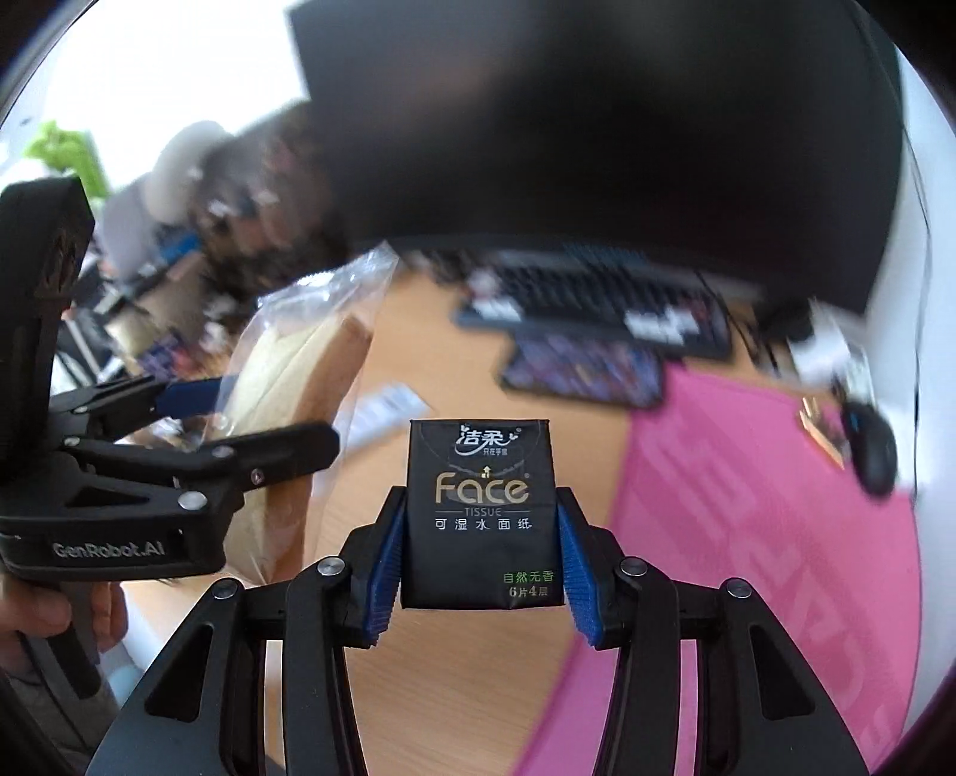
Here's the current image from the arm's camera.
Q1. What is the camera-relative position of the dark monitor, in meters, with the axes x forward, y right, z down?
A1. (0.210, 0.091, -0.202)

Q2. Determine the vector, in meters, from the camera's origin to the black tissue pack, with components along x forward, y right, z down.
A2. (0.106, 0.001, 0.033)

